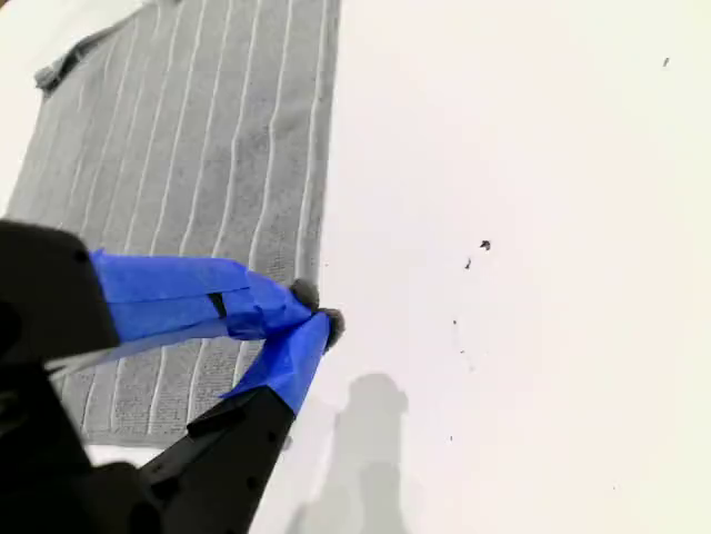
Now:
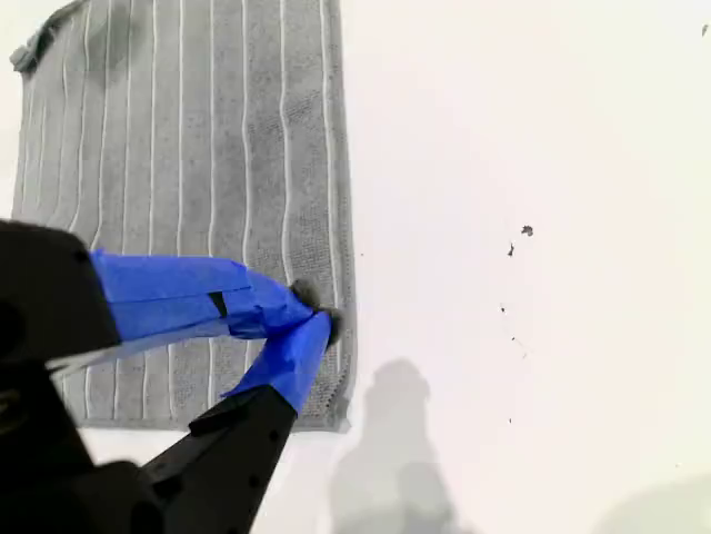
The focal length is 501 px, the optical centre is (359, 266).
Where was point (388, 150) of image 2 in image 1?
[364, 166]
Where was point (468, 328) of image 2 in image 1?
[420, 341]
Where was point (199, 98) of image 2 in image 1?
[197, 116]
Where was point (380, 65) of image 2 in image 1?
[367, 90]
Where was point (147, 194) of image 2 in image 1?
[133, 201]
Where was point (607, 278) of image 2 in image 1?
[563, 294]
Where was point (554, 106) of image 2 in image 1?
[524, 128]
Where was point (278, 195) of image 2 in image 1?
[254, 205]
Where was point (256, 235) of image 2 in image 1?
[226, 243]
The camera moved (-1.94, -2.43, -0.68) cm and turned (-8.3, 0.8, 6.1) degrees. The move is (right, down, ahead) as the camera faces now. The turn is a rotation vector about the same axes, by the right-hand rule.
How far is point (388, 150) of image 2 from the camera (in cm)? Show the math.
Match in image 1: (364, 166)
Lens distortion: small
Without the rotation = (364, 166) rotated by (8.3, -0.8, -6.1) degrees = (342, 88)
Shift in y = 88 − 150 = -62 px
Pixels from centre = 88 − 266 = -178 px
Depth = (focal length × move down − pixels from centre × move ahead) ÷ shift = (501 × (-2.43) − (-178) × (-0.68)) ÷ (-62) = (-1217.43 − 121.04) ÷ (-62) = -1338.47 ÷ (-62) = 21.6 cm
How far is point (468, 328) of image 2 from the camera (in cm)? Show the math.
Match in image 1: (420, 341)
Lens distortion: small
Without the rotation = (420, 341) rotated by (8.3, -0.8, -6.1) degrees = (416, 262)
Shift in y = 262 − 328 = -66 px
Pixels from centre = 262 − 266 = -4 px
Depth = (focal length × move down − pixels from centre × move ahead) ÷ shift = (501 × (-2.43) − (-4) × (-0.68)) ÷ (-66) = (-1217.43 − 2.72) ÷ (-66) = -1220.15 ÷ (-66) = 18.5 cm
